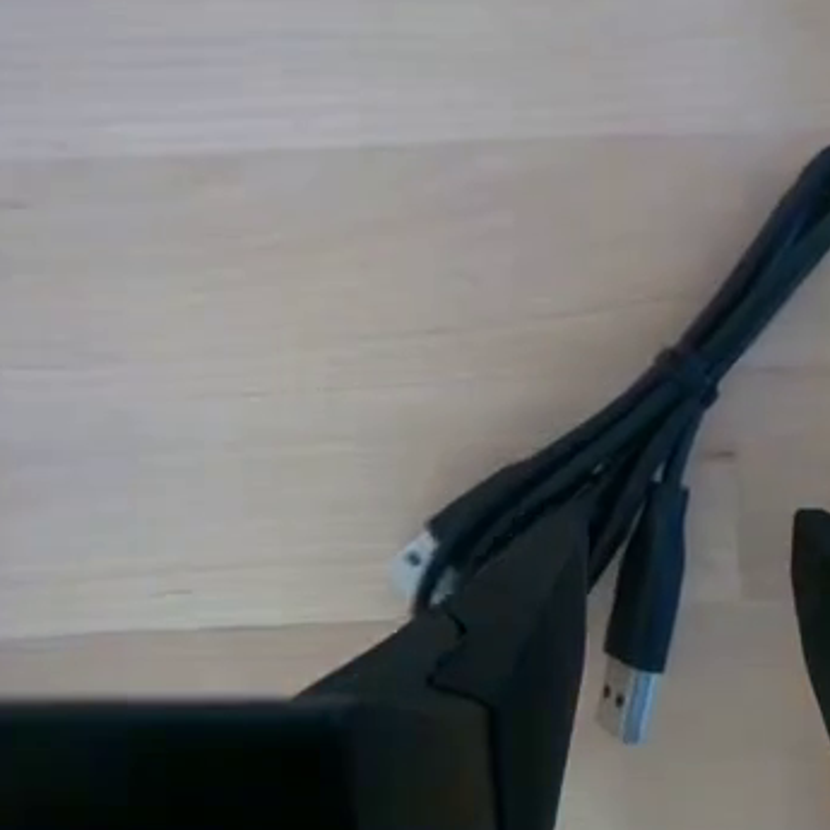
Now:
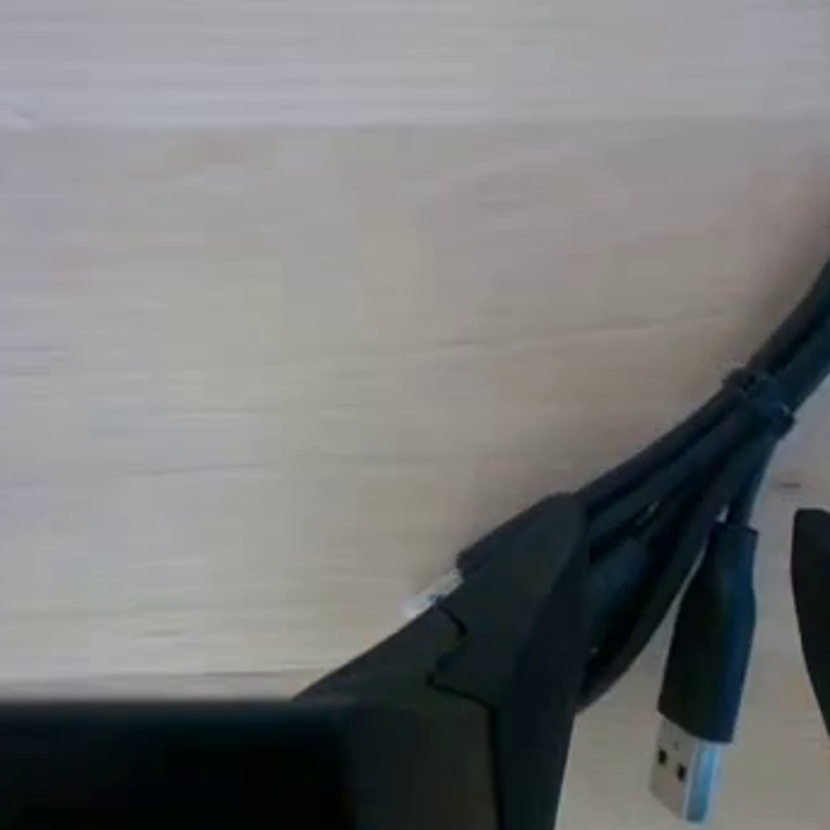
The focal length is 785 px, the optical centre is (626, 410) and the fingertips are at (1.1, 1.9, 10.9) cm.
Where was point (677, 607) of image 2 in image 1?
[620, 556]
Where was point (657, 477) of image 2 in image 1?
[600, 443]
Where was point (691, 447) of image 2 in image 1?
[628, 416]
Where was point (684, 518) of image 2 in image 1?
[624, 477]
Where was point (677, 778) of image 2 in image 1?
[616, 706]
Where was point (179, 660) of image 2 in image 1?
[177, 616]
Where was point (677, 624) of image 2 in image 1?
[620, 571]
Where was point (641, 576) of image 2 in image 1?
[589, 529]
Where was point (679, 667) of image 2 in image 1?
[622, 610]
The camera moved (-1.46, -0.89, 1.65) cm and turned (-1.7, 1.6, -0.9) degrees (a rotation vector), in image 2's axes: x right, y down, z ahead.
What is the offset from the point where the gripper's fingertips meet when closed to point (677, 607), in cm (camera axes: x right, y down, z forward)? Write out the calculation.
In image 1: (620, 556)
Lens distortion: small
Without the rotation = (620, 556) rotated by (1.7, -1.6, 0.9) degrees = (596, 532)
Disparity in x = 596 - 677 = -81 px
Pixels from centre = 596 - 626 = -30 px
Depth = (focal length * move right - pixels from centre * move ahead) / disparity = (785 * (-1.46) - (-30) * 1.65) / (-81) = (-1146.1 - (-49.5)) / (-81) = -1096.6 / (-81) = 13.5 cm
Right of the camera = (x - centre x) * depth / focal length = (677 - 626) * 13.5 / 785 = 0.9 cm
Down from the camera = (y - centre y) * depth / focal length = (607 - 410) * 13.5 / 785 = 3.4 cm
From the fingertips = (right, down, depth) - fingertips = (0.9, 3.4, 13.5) - (1.1, 1.9, 10.9) = (-0.2, 1.5, 2.6) cm
Would the fingertips close on that exact spot? no
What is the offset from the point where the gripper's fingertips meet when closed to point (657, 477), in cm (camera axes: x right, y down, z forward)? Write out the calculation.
In image 1: (600, 443)
Lens distortion: small
Without the rotation = (600, 443) rotated by (1.7, -1.6, 0.9) degrees = (578, 419)
Disparity in x = 578 - 657 = -79 px
Pixels from centre = 578 - 626 = -48 px
Depth = (focal length * move right - pixels from centre * move ahead) / disparity = (785 * (-1.46) - (-48) * 1.65) / (-79) = (-1146.1 - (-79.2)) / (-79) = -1066.9 / (-79) = 13.5 cm
Right of the camera = (x - centre x) * depth / focal length = (657 - 626) * 13.5 / 785 = 0.5 cm
Down from the camera = (y - centre y) * depth / focal length = (477 - 410) * 13.5 / 785 = 1.2 cm
From the fingertips = (right, down, depth) - fingertips = (0.5, 1.2, 13.5) - (1.1, 1.9, 10.9) = (-0.6, -0.7, 2.6) cm
Would the fingertips close on that exact spot? no
